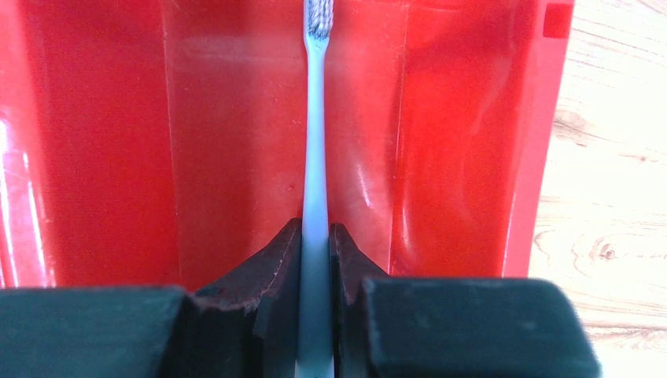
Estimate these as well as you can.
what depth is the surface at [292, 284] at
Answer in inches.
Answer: 3.9 in.
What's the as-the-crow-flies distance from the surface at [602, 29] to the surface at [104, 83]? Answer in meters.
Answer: 0.207 m.
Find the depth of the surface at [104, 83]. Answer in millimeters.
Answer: 83 mm.
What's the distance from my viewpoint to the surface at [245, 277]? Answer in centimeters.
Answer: 8.3 cm.
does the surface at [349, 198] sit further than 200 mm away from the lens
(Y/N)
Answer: N.
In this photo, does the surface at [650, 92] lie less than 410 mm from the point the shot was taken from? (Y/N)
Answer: Y.
